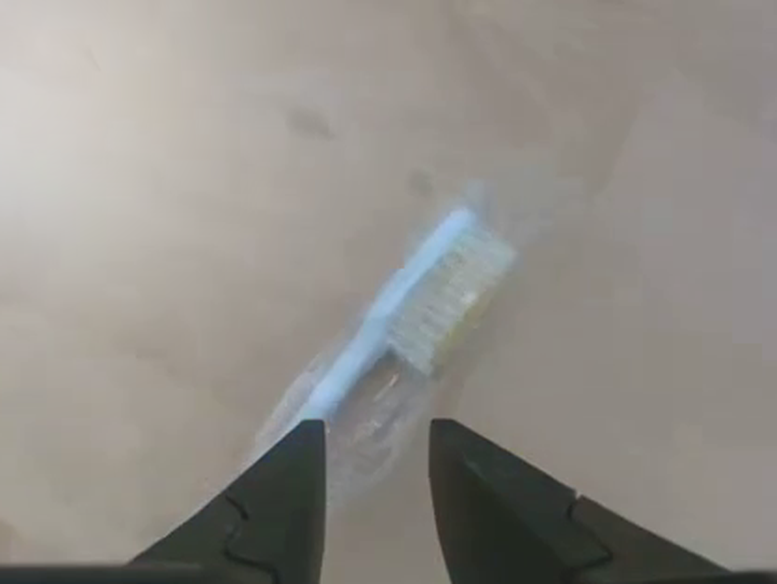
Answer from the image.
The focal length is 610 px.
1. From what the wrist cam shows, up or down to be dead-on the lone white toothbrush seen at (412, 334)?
Camera frame says up.
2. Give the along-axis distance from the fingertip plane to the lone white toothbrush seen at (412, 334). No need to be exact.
I'd say 1 inch.
